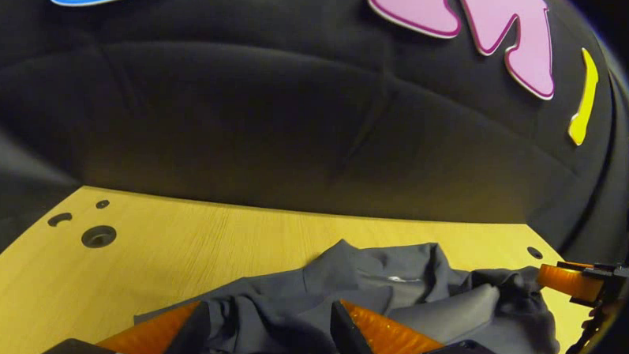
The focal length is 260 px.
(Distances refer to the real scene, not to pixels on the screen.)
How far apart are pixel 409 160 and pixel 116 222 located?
43.4cm

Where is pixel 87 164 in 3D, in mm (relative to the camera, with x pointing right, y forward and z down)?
(-363, 288, -32)

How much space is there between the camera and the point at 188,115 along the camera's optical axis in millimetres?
266

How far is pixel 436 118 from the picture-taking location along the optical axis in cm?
29.4

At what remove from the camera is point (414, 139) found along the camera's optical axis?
313 millimetres

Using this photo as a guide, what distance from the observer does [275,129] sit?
0.960ft

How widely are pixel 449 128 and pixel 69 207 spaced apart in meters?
0.61

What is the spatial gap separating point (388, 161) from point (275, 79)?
0.19 meters

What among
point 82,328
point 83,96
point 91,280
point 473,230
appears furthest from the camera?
point 473,230

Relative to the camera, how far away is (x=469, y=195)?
391 millimetres

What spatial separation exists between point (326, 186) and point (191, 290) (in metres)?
0.23

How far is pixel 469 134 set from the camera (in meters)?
0.31

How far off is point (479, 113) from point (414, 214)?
0.719ft

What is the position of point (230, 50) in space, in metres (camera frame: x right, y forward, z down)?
(-0.080, 0.223, -0.152)

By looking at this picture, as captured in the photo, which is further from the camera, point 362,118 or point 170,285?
point 362,118

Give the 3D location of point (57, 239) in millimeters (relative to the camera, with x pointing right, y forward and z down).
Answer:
(-359, 205, 94)

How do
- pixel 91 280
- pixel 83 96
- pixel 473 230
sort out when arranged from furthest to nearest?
pixel 473 230 > pixel 83 96 > pixel 91 280

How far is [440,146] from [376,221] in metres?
0.17

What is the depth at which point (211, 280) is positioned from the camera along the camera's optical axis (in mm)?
237

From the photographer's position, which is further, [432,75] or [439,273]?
[439,273]

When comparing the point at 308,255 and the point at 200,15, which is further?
the point at 308,255

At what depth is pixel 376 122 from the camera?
296mm

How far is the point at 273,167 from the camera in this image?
1.082ft
